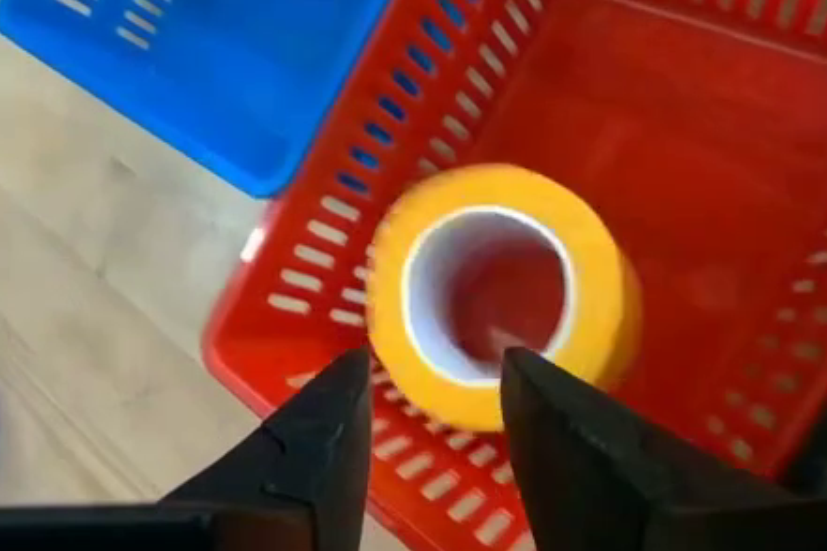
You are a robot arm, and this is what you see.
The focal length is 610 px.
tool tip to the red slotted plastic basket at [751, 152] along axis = 5.5 centimeters
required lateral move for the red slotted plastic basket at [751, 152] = Right
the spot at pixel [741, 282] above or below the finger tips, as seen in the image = Above
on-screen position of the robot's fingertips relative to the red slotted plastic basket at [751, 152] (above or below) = Below
